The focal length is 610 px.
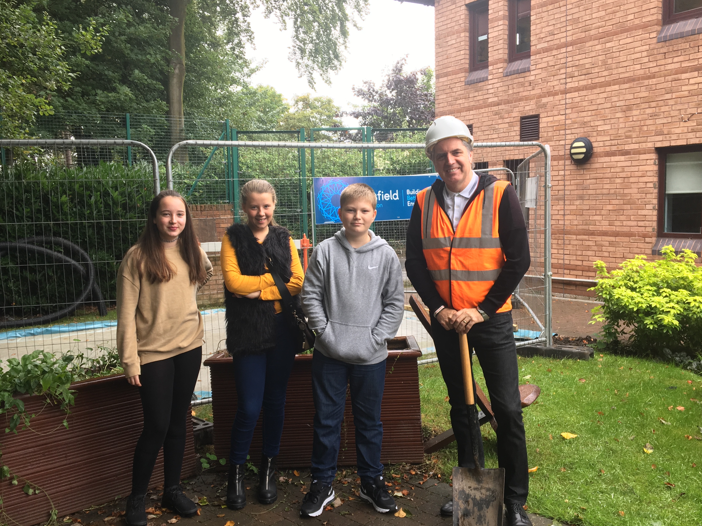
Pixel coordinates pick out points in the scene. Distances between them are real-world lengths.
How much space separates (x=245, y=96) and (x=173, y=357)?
33.9 meters

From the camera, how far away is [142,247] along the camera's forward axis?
350 cm

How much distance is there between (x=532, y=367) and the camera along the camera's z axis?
6.86 meters

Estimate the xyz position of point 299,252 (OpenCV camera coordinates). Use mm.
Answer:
(-529, -109, 6253)

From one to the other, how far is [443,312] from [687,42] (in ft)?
30.7

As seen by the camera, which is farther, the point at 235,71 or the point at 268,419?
the point at 235,71

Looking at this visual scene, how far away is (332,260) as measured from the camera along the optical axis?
3.68 metres

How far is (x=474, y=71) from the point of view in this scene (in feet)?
46.8

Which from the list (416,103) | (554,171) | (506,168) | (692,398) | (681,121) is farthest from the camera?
(416,103)

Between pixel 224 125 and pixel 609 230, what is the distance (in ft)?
28.4

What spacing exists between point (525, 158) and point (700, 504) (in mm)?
6951

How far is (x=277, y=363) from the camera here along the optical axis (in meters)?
3.87

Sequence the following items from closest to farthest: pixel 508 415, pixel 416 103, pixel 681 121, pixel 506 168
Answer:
pixel 508 415
pixel 506 168
pixel 681 121
pixel 416 103

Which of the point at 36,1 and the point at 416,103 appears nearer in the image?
the point at 36,1

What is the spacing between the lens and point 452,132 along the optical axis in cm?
336

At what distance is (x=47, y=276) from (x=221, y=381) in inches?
102

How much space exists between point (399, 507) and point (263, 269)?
1698 millimetres

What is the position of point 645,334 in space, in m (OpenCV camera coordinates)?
(3.41, 0.82, 7.12)

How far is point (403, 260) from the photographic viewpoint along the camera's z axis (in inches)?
282

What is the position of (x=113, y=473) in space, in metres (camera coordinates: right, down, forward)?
(-1.51, 1.34, 3.85)

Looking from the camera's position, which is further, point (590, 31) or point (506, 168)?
point (590, 31)

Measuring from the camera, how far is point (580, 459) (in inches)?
171

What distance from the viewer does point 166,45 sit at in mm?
19864
